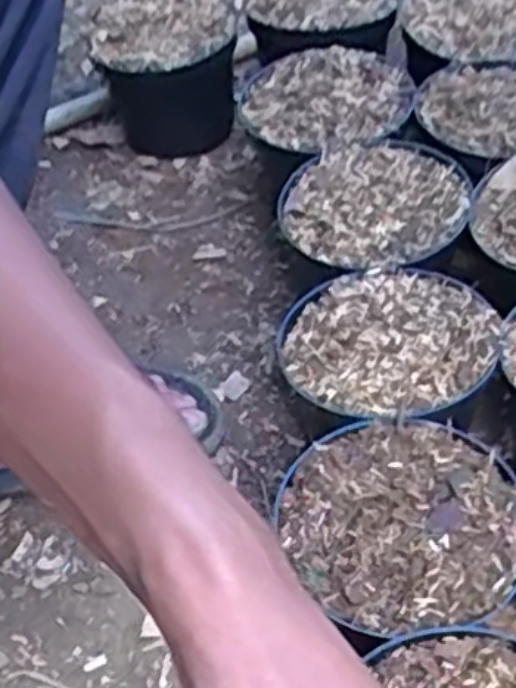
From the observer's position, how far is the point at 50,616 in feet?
1.917

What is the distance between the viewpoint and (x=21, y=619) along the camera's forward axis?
58.5cm

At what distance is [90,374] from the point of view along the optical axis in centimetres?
25.2

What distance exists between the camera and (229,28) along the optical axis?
0.934 metres

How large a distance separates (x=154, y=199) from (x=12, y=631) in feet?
1.569

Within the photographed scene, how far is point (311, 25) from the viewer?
35.00 inches

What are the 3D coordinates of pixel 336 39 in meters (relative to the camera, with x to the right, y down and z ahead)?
(0.073, -0.262, 0.864)

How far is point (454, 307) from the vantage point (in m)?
0.620

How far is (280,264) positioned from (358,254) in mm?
158

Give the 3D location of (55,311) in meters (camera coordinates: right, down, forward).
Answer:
(-0.058, -0.007, 0.265)

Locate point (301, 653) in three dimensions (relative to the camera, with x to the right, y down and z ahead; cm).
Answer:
(1.1, 7.9, 21.4)

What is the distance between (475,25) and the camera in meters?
0.878

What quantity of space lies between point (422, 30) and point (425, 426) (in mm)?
486

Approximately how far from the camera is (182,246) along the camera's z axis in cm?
86.3

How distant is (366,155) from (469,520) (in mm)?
363

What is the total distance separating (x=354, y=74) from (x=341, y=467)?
44.1cm

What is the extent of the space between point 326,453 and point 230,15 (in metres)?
0.562

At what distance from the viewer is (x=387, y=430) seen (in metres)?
0.536
